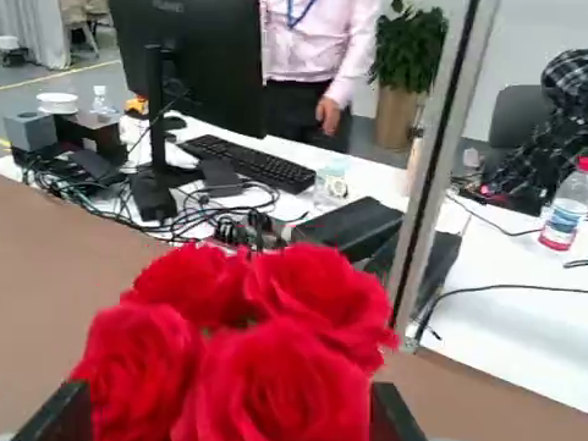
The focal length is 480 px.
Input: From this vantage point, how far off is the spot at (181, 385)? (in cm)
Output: approximately 18.6 cm
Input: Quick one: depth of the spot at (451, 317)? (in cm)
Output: approximately 84.3 cm
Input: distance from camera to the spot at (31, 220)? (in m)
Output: approximately 0.993 m
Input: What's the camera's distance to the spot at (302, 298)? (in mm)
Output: approximately 221 mm
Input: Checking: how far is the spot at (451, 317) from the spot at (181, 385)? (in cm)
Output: approximately 73.7 cm
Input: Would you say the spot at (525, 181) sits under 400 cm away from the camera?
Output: yes
